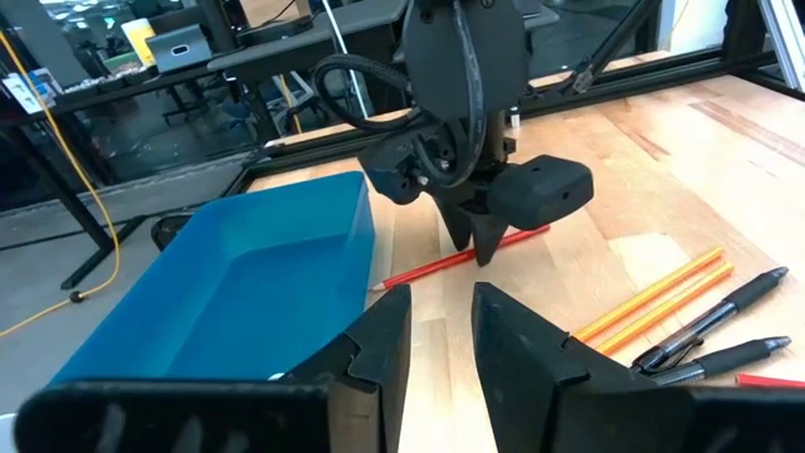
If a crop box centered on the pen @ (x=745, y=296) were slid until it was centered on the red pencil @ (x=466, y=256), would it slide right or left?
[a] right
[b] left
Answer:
b
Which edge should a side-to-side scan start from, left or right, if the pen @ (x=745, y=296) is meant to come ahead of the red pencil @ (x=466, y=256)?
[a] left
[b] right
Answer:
b
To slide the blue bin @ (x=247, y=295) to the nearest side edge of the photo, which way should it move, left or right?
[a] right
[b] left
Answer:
b
